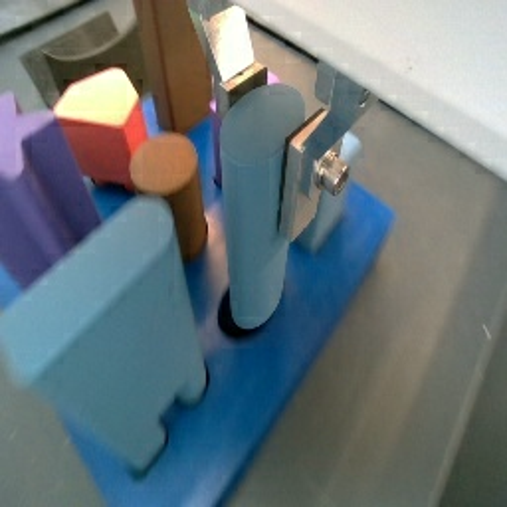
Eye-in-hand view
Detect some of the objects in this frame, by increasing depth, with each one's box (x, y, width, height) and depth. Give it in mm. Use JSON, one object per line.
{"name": "light blue block", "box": [0, 198, 206, 271], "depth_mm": 91}
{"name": "light blue block", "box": [220, 85, 85, 244], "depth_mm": 121}
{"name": "purple star block", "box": [18, 111, 81, 133], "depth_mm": 122}
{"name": "purple block", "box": [0, 93, 99, 194], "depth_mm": 123}
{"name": "blue board", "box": [67, 119, 327, 388], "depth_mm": 163}
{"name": "brown cylinder", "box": [131, 133, 77, 128], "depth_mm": 182}
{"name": "red pentagon block", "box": [53, 67, 94, 123], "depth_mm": 202}
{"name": "light blue block", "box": [297, 133, 65, 121], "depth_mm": 204}
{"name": "purple block", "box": [210, 71, 69, 117], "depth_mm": 210}
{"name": "brown rectangular block", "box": [133, 0, 79, 133], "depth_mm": 236}

